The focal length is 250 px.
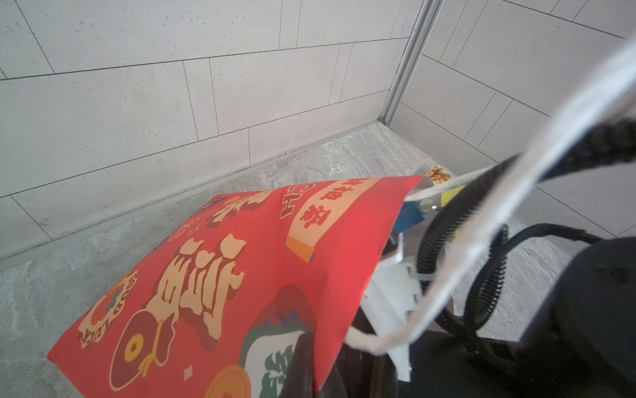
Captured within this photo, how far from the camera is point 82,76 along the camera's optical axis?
0.283m

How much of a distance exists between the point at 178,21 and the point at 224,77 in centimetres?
8.9

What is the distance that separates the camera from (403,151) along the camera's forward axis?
2.129 feet

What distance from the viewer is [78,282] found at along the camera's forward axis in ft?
0.989

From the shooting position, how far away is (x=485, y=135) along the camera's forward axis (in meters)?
0.649

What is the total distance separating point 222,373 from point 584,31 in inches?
29.28

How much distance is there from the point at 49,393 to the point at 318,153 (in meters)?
0.506

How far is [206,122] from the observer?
416 mm

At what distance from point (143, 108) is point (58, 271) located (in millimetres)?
227

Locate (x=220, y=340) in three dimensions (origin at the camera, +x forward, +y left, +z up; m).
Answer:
(0.119, 0.048, -0.065)

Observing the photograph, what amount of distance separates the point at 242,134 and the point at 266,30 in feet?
0.567

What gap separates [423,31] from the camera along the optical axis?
642 mm

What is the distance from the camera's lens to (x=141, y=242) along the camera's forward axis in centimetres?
34.9

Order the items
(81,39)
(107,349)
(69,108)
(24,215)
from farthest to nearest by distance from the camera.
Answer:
(24,215)
(69,108)
(81,39)
(107,349)

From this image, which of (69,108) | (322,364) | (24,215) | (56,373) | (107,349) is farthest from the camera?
(24,215)

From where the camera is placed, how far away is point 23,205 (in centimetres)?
31.1

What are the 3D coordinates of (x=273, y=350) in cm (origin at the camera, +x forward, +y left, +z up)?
(10.5, 1.9, -6.1)

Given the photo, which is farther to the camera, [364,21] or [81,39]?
[364,21]

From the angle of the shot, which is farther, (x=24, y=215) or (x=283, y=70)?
(x=283, y=70)

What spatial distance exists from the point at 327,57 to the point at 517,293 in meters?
0.540

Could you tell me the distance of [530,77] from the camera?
547mm

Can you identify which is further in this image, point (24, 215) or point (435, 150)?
point (435, 150)

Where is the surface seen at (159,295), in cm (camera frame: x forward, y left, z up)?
(16.0, 10.5, -5.9)
